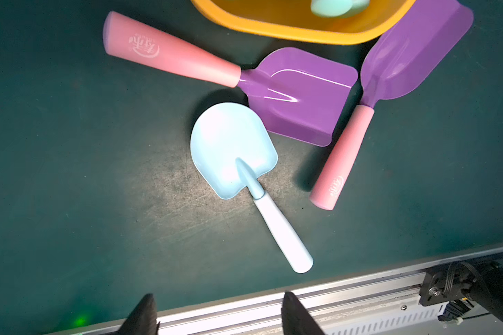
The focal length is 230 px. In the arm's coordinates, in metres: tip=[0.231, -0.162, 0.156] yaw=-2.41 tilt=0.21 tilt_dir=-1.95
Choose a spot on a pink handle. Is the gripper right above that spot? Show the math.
Pink handle: pixel (135, 41)
Going straight down, the gripper lands at: (193, 163)
Error right in the picture: about -0.038 m
Error up in the picture: about 0.094 m
Picture right, in the arm's axes = (cos(yaw), sin(yaw)) = (cos(-2.41), sin(-2.41)) = (-0.744, -0.668)
Picture up, in the arm's axes = (-sin(yaw), cos(yaw)) = (0.668, -0.744)
Move = error right * picture right + error up * picture up = -0.038 * (-0.744, -0.668) + 0.094 * (0.668, -0.744) = (0.091, -0.045) m
Target = tip + move = (0.231, -0.162) + (0.091, -0.045) = (0.322, -0.207) m
Length of the move = sqrt(0.091^2 + (-0.045)^2) = 0.102 m
Lined up (within 0.02 m)? 0.102 >= 0.02, so no
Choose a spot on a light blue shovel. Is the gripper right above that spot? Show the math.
Light blue shovel: pixel (233, 151)
Going straight down, the gripper lands at: (193, 163)
Error right in the picture: about 0.039 m
Error up in the picture: about 0.006 m
Picture right, in the arm's axes = (cos(yaw), sin(yaw)) = (cos(-2.41), sin(-2.41)) = (-0.744, -0.668)
Picture up, in the arm's axes = (-sin(yaw), cos(yaw)) = (0.668, -0.744)
Move = error right * picture right + error up * picture up = 0.039 * (-0.744, -0.668) + 0.006 * (0.668, -0.744) = (-0.025, -0.031) m
Target = tip + move = (0.231, -0.162) + (-0.025, -0.031) = (0.206, -0.193) m
Length of the move = sqrt((-0.025)^2 + (-0.031)^2) = 0.040 m
Lined up (within 0.02 m)? 0.040 >= 0.02, so no
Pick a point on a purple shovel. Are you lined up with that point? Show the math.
Purple shovel: pixel (409, 50)
Going straight down, the gripper lands at: (193, 163)
Error right in the picture: about 0.209 m
Error up in the picture: about 0.092 m
Picture right, in the arm's axes = (cos(yaw), sin(yaw)) = (cos(-2.41), sin(-2.41)) = (-0.744, -0.668)
Picture up, in the arm's axes = (-sin(yaw), cos(yaw)) = (0.668, -0.744)
Move = error right * picture right + error up * picture up = 0.209 * (-0.744, -0.668) + 0.092 * (0.668, -0.744) = (-0.094, -0.208) m
Target = tip + move = (0.231, -0.162) + (-0.094, -0.208) = (0.137, -0.370) m
Length of the move = sqrt((-0.094)^2 + (-0.208)^2) = 0.228 m
Lined up (within 0.02 m)? 0.228 >= 0.02, so no
